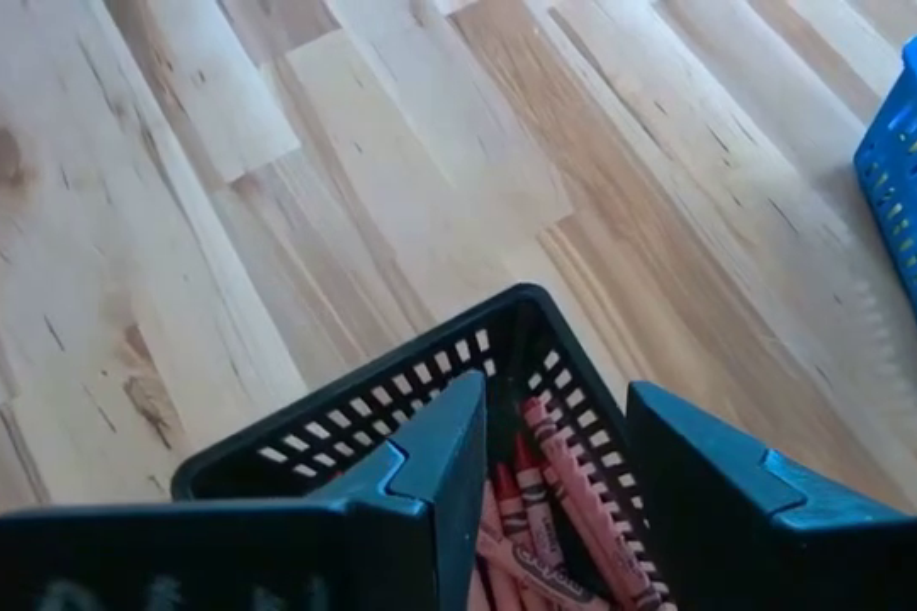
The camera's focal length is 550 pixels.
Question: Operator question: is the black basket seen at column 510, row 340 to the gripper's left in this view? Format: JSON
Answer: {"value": true}

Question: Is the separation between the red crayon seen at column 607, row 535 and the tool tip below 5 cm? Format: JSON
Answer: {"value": false}

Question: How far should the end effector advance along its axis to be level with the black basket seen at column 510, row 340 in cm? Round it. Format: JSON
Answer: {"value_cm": 7}

